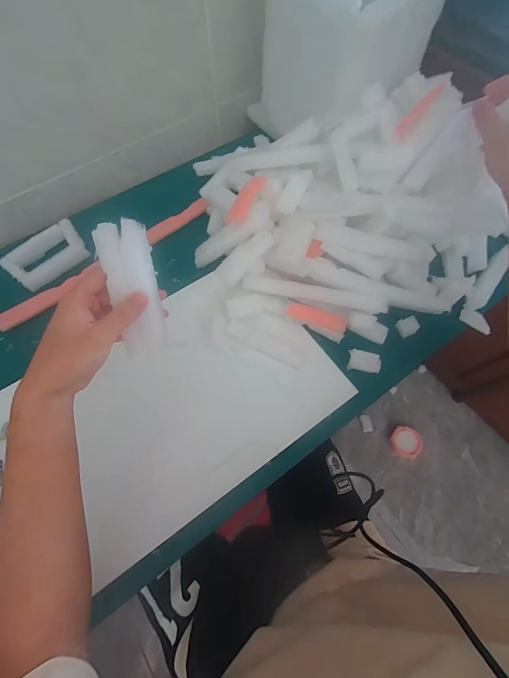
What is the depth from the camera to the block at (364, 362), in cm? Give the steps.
Edges: (349, 358), (381, 364)
Actual size across the line of sight ~ 4.9 cm
Size in pixels = sqrt((381 - 349)**2 + (364 - 358)**2) = 33 px
Focal length ~ 310 px
Distance = focal length * actual size / size in pixels = 310 * 4.9 / 33 = 46.0 cm
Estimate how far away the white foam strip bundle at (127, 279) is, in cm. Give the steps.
Edges: (110, 222), (148, 351)
Actual size across the line of sight ~ 13.4 cm
Size in pixels = sqrt((148 - 110)**2 + (351 - 222)**2) = 134 px
Distance = focal length * actual size / size in pixels = 310 * 13.4 / 134 = 31.0 cm
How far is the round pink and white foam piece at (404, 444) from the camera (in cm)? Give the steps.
Edges: (389, 442), (423, 442)
Actual size across the line of sight ~ 11.8 cm
Size in pixels = 423 - 389 = 34 px
Distance = focal length * actual size / size in pixels = 310 * 11.8 / 34 = 107.6 cm
